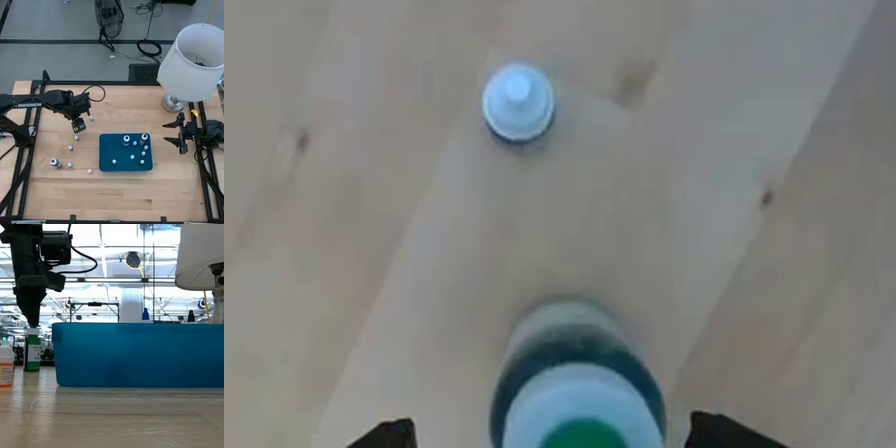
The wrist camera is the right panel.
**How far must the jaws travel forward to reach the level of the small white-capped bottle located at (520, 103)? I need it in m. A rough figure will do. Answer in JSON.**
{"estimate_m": 0.08}

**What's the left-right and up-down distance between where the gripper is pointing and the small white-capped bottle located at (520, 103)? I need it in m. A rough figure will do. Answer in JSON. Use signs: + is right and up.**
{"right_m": 0.00, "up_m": 0.05}

